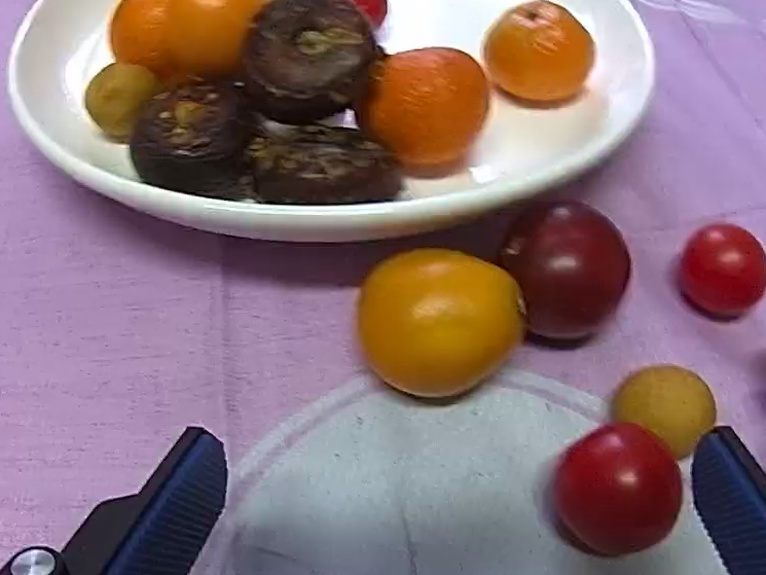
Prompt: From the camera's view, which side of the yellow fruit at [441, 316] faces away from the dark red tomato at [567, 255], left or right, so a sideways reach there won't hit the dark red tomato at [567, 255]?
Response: left

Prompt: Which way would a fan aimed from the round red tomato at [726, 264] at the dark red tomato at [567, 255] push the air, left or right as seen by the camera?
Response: left

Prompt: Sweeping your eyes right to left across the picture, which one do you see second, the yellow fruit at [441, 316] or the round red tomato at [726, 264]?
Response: the yellow fruit

